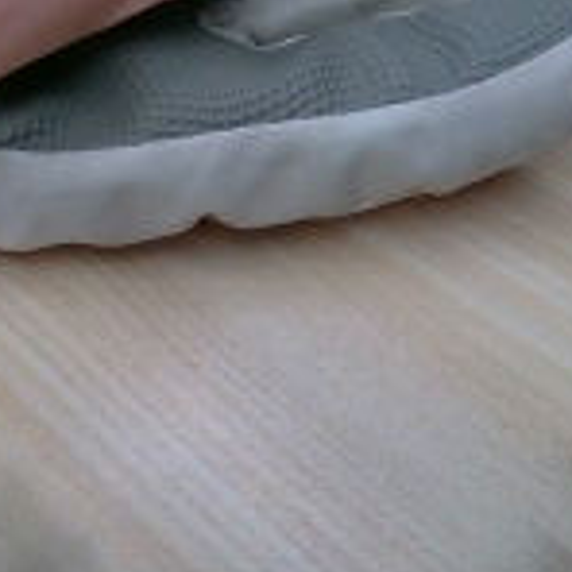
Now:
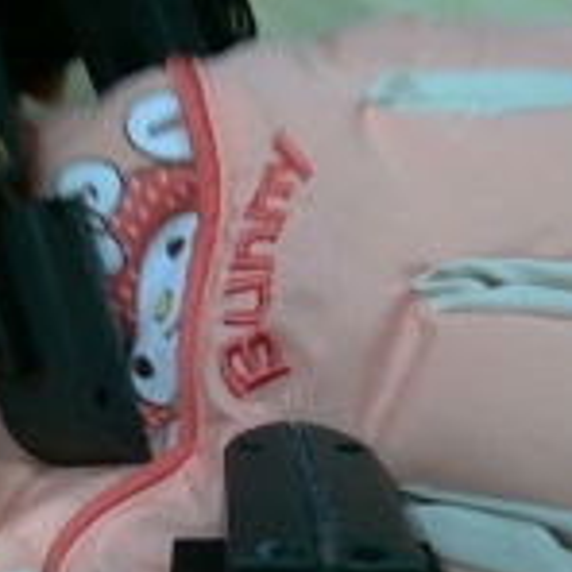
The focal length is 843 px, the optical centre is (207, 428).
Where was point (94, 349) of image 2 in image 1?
moved
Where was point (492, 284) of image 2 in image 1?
out of view
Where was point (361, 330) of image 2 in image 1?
out of view
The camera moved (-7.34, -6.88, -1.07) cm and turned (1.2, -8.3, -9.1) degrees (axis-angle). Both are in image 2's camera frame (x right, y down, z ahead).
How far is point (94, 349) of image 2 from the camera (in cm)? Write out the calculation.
Same point in image 1: it moved, so can't triangulate
Estimated depth ~ 11.6 cm
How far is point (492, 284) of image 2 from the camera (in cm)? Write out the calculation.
Same point in image 1: out of view, so can't triangulate
Estimated depth ~ 8.7 cm
